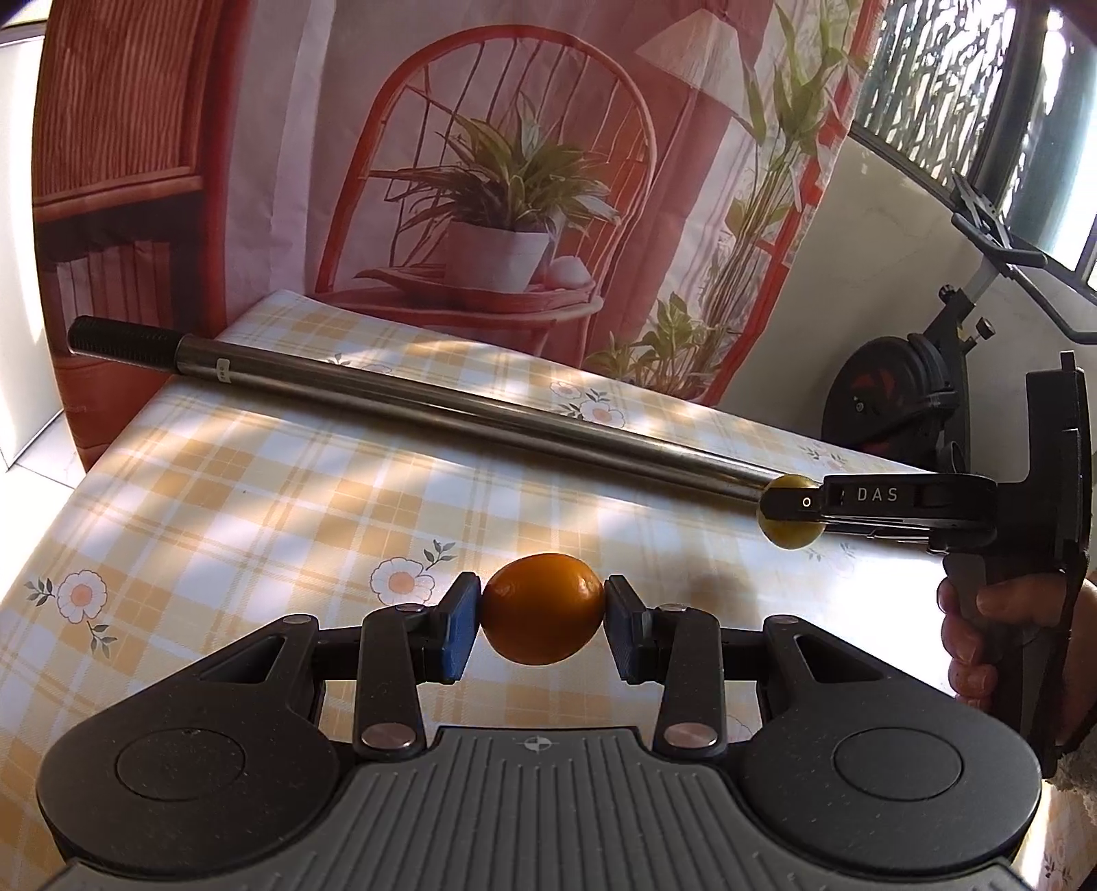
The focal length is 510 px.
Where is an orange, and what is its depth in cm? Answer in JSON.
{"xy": [542, 604], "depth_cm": 13.5}
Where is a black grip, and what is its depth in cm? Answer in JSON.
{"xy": [150, 345], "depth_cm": 29.0}
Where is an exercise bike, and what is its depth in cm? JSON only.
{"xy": [897, 400], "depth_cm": 111.3}
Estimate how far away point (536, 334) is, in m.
0.708
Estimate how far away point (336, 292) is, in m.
0.521
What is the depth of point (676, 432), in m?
0.436
